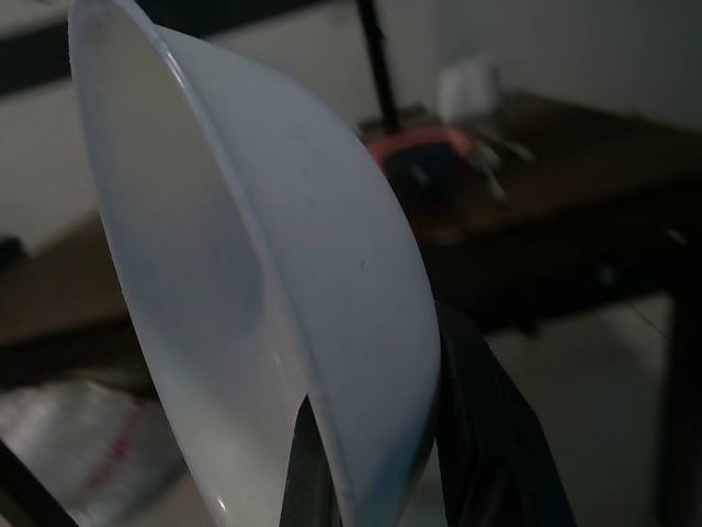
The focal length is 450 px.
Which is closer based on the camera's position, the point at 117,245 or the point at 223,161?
the point at 223,161

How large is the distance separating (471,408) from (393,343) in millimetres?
16

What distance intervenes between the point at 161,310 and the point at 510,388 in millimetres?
173

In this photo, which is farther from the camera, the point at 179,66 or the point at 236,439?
the point at 236,439

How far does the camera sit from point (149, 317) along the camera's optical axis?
0.20 m

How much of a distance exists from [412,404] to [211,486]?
0.16 meters

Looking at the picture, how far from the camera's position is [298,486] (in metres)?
0.07

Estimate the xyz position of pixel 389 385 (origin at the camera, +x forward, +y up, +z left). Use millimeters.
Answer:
(65, -18, -6)

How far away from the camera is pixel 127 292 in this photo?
205mm

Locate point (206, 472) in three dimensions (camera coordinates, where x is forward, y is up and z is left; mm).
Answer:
(197, -93, 63)

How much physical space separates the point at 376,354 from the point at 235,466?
15.3cm

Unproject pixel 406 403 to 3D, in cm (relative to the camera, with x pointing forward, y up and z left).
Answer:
(6.7, -2.1, -0.8)

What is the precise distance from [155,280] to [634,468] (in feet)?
3.20

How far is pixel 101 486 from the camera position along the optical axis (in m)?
0.99

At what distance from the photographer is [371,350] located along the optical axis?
64mm

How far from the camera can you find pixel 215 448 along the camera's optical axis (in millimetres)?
197

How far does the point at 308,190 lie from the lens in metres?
0.07

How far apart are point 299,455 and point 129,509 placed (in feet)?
3.58

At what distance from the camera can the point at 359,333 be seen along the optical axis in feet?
0.21

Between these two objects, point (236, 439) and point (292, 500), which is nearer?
point (292, 500)

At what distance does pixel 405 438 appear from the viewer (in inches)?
2.61
